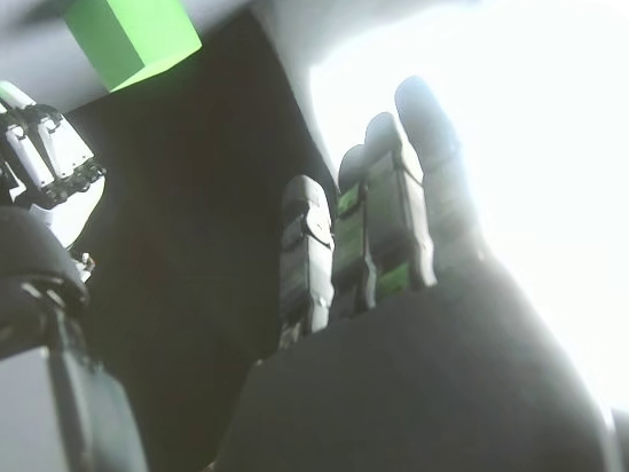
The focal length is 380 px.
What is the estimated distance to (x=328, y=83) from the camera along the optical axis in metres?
0.616

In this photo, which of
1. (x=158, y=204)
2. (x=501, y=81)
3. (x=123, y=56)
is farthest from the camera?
(x=158, y=204)

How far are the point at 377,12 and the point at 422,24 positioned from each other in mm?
61

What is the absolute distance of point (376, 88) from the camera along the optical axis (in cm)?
56.4

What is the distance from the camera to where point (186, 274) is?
921mm

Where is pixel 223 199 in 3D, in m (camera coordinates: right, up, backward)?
(-0.210, 0.083, -0.907)

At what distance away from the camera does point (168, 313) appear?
0.925 m

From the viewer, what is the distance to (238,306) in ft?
3.100

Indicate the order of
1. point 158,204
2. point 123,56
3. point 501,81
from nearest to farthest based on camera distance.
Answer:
point 123,56, point 501,81, point 158,204

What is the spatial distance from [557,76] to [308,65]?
0.357 m

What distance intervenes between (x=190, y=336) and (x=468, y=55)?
829 mm

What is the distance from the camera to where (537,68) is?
0.413 m

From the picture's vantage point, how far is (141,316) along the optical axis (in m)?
0.916

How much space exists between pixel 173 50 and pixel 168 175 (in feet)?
2.048

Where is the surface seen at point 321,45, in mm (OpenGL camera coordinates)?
(11, 277, -578)

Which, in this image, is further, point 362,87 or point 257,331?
point 257,331

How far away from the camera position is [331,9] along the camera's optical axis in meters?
0.530

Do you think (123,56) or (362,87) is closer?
(123,56)

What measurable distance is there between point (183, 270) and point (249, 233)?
18.0cm

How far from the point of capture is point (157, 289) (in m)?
0.917

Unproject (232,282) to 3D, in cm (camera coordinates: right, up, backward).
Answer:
(-20.2, -11.5, -93.3)

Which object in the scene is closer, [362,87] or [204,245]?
[362,87]

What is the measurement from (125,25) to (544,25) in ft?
1.278
